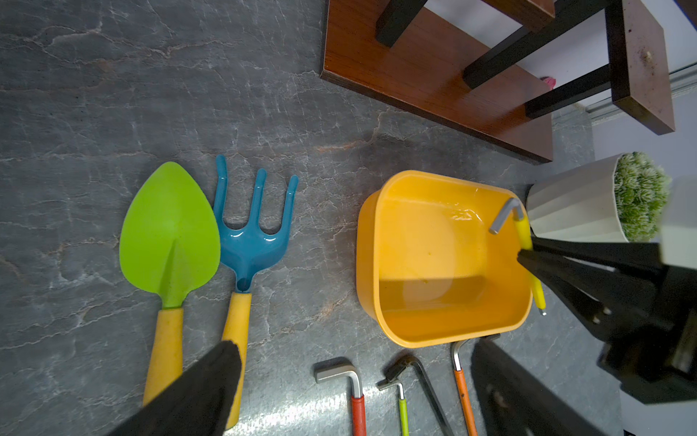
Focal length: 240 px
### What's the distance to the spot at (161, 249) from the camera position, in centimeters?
Its depth is about 20.4 centimeters.

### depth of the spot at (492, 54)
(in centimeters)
I'd estimate 33.3 centimeters.

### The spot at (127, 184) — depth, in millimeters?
I'd say 203 millimeters.

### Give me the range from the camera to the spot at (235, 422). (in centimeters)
The camera is 20.1 centimeters from the spot at (235, 422).

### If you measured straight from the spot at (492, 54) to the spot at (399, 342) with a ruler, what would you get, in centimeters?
Roughly 36.3 centimeters in a straight line.

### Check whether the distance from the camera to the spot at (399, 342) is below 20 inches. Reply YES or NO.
YES

